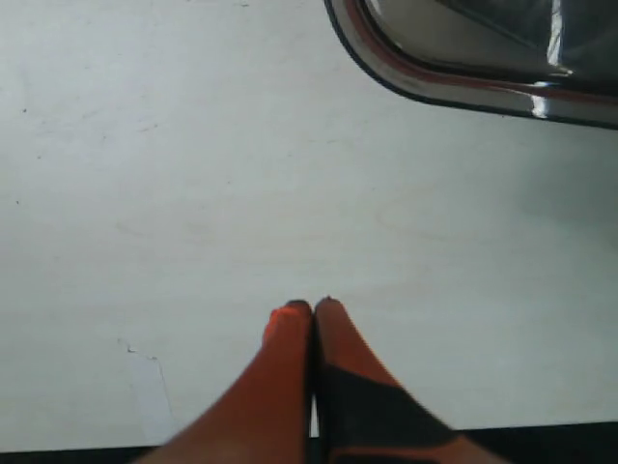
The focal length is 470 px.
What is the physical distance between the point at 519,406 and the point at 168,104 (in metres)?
0.23

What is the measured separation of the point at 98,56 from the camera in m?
0.21

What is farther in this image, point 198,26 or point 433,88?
point 198,26

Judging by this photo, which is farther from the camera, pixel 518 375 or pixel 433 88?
pixel 518 375

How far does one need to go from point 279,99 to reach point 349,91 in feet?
0.10

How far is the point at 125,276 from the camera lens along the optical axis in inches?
9.65

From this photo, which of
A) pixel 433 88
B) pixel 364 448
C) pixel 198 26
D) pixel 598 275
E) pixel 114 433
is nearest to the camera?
pixel 364 448

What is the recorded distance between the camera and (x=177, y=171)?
227 millimetres

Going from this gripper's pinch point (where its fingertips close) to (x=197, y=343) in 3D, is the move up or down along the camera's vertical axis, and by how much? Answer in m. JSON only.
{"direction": "down", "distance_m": 0.039}

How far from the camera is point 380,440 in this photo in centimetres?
6.3

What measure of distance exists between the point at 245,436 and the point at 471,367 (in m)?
0.21

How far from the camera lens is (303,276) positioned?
240mm

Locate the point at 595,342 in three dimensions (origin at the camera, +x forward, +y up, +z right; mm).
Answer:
(240, -66, 144)

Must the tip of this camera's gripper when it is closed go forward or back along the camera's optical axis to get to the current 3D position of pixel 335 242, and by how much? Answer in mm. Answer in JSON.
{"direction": "forward", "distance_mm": 114}

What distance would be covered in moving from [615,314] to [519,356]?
1.97 inches

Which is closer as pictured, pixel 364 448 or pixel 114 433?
pixel 364 448

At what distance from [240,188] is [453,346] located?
0.444 ft

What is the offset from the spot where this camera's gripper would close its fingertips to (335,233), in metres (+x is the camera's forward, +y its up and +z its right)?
(0.112, 0.021, 0.012)

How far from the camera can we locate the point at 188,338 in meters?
0.25

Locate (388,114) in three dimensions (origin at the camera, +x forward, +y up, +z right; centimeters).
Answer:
(21.3, 4.3, 3.7)

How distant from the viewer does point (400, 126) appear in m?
0.21

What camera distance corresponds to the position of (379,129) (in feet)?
0.71

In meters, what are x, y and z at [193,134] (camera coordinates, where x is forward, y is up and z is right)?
(0.221, 0.035, -0.053)

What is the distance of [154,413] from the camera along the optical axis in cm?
26.8

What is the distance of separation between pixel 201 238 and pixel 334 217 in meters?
0.07

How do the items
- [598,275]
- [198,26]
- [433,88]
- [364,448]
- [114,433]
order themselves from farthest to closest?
[114,433] > [598,275] > [198,26] > [433,88] > [364,448]

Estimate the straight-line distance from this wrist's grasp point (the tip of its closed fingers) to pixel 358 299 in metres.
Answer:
0.12
